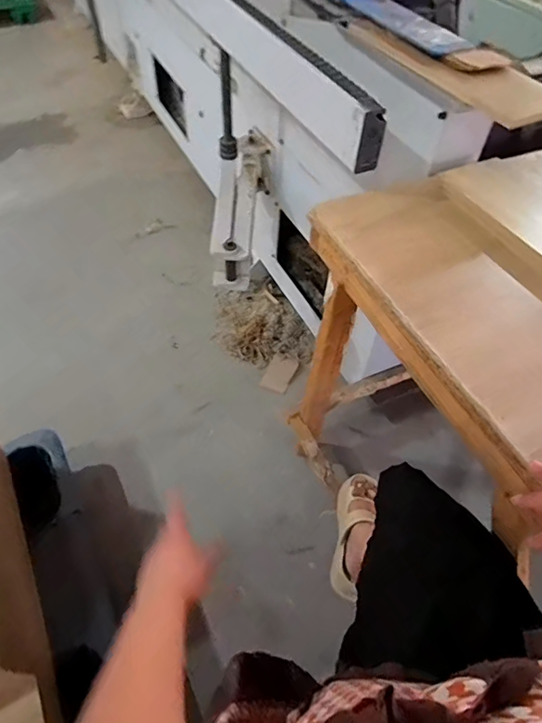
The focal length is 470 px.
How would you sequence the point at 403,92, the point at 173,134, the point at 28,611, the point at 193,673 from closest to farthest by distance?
1. the point at 403,92
2. the point at 28,611
3. the point at 193,673
4. the point at 173,134

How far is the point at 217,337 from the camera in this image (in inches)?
59.62

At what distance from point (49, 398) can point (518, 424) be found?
4.652 feet

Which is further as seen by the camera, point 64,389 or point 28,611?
point 64,389

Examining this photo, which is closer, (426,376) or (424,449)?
(426,376)

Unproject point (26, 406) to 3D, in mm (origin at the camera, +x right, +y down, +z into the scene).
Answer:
(-784, 145, 1517)

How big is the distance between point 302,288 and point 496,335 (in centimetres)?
98.7

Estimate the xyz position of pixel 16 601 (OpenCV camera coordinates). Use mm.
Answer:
(-435, 410, 811)

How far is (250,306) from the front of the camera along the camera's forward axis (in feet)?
5.346

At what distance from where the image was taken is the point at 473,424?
50.4 cm

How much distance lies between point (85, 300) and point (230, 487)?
857 millimetres

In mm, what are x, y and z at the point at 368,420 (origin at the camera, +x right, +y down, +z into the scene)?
(279, 170, 1358)

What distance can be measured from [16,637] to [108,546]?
306 mm

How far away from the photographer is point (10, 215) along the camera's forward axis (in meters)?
1.721

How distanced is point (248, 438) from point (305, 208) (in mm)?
628

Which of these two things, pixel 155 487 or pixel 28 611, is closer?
pixel 28 611

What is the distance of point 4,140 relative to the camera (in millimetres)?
2210

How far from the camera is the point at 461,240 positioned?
655 millimetres

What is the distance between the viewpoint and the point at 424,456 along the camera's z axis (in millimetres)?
1237

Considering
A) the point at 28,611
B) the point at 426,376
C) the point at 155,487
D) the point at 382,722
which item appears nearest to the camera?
the point at 382,722

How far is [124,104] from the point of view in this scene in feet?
8.069

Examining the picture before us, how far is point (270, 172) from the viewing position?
129.0cm

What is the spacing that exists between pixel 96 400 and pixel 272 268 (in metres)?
0.703
